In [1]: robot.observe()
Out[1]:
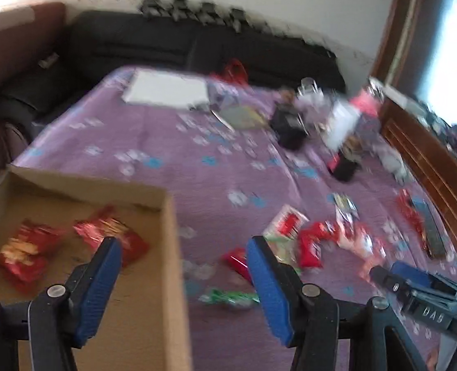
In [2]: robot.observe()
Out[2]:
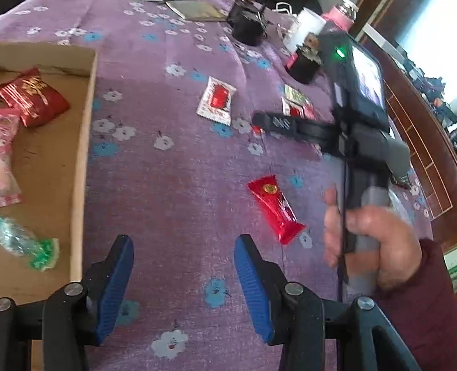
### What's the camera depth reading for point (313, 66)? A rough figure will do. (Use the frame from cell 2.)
41 cm

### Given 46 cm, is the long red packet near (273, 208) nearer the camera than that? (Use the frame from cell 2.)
yep

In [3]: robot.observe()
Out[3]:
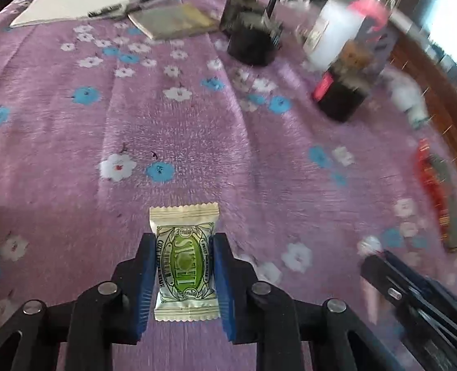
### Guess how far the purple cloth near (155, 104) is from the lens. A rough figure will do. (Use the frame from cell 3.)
21 cm

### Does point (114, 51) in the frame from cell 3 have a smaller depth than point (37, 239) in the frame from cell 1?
nope

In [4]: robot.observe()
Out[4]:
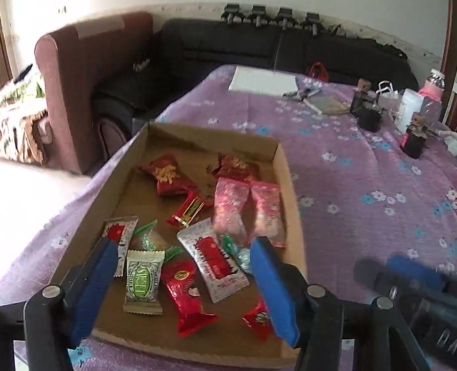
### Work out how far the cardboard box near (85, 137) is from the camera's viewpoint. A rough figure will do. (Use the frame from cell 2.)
16 cm

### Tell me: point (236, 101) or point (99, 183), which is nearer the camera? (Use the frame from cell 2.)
point (99, 183)

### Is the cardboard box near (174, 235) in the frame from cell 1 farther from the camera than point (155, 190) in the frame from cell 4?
nope

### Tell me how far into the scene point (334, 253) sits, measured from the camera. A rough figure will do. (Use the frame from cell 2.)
21 cm

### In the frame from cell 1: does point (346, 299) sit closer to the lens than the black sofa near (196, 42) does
yep

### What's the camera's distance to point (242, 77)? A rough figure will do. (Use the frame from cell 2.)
34 cm

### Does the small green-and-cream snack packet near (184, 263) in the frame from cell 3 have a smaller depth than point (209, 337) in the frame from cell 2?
yep

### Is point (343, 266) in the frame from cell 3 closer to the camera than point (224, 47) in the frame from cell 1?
yep

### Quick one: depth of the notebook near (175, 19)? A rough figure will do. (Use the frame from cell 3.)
29 cm

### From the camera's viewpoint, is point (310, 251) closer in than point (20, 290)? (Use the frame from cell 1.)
nope

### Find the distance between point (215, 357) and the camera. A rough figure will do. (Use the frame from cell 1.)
19 cm

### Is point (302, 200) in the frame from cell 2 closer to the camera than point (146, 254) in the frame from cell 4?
nope

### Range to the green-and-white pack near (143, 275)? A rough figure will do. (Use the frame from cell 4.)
20 cm

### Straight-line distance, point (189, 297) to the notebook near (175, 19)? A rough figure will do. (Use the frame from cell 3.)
34 cm

